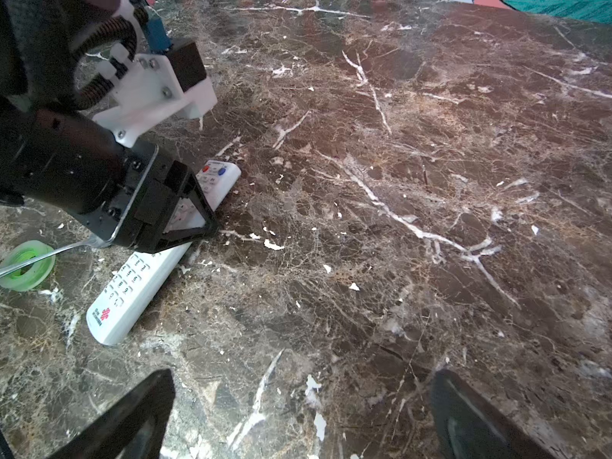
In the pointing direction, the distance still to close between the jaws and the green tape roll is 161 mm.
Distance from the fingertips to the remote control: 200 mm.
